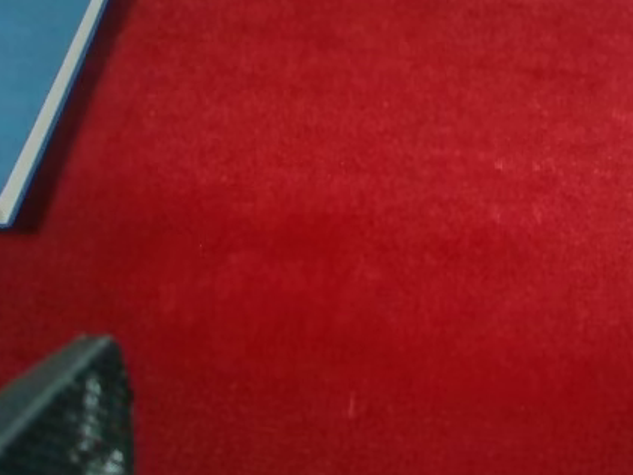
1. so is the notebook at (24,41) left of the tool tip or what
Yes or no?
yes
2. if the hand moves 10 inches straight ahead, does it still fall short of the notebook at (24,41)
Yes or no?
yes
